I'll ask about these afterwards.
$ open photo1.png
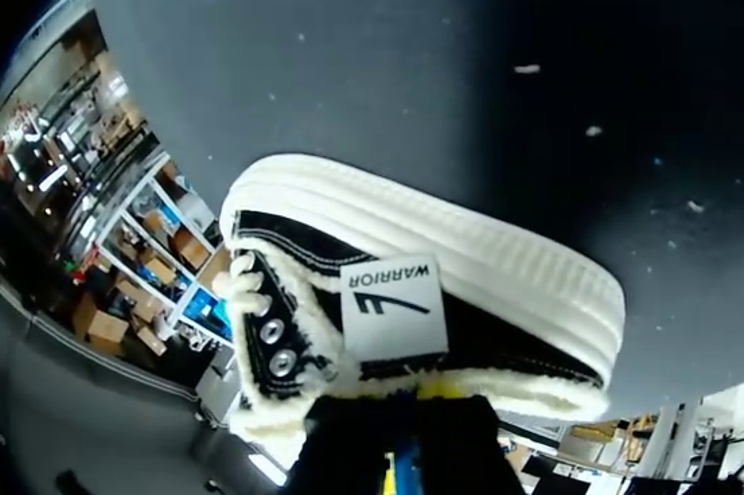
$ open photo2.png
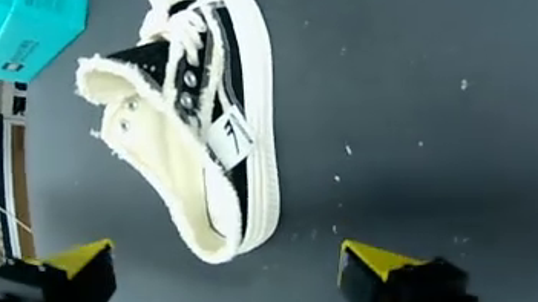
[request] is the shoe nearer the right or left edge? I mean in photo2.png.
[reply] left
